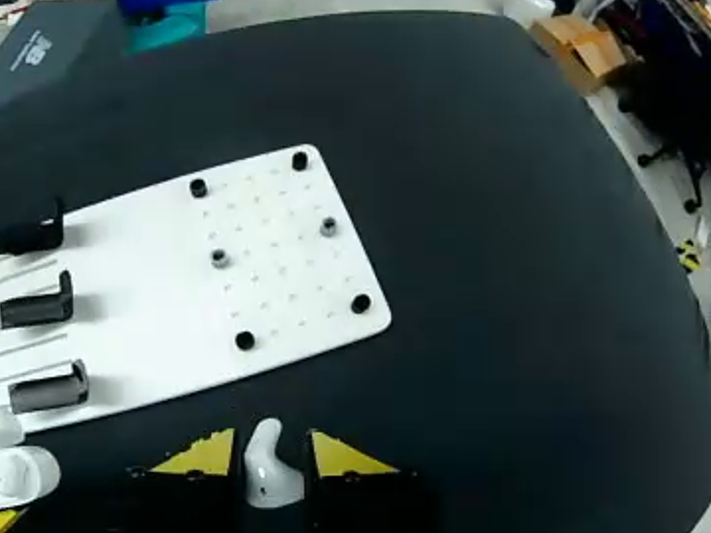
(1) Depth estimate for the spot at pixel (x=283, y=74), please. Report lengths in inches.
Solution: 14.5 inches
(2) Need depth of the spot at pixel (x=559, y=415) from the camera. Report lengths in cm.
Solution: 29.4 centimetres
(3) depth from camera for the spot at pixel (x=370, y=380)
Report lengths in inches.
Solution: 10.8 inches
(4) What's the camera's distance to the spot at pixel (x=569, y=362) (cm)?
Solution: 31.2 centimetres
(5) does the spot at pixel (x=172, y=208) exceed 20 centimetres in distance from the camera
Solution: yep
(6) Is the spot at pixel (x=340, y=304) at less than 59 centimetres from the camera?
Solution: yep
